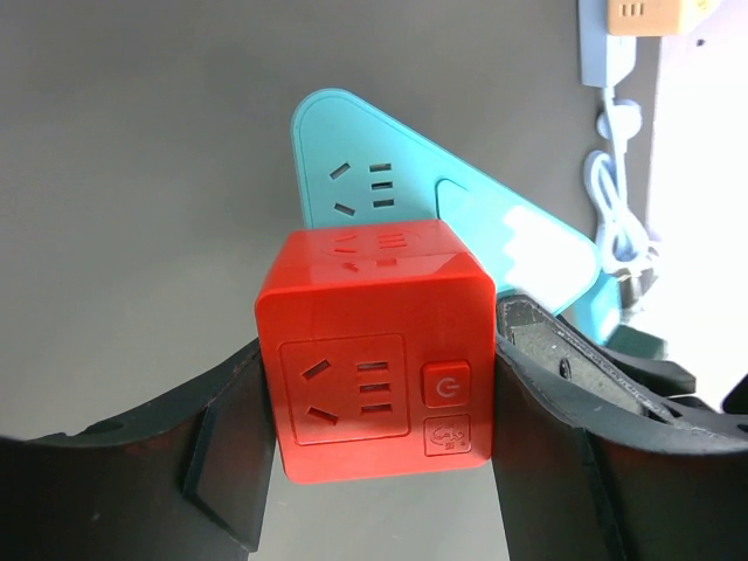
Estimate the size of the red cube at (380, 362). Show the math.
True span ≈ 7.8 cm
Opposite edges: (368, 226), (391, 475)
Span in the image = √((391 - 368)² + (475 - 226)²) = 250 px
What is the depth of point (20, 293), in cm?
20.0
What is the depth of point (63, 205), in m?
0.198
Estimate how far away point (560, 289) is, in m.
0.182
